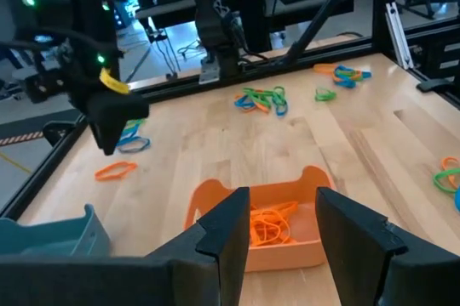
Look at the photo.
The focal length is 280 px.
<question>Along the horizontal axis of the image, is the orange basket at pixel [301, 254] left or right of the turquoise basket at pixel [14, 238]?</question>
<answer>right</answer>
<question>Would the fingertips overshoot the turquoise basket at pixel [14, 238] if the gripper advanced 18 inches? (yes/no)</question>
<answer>yes</answer>
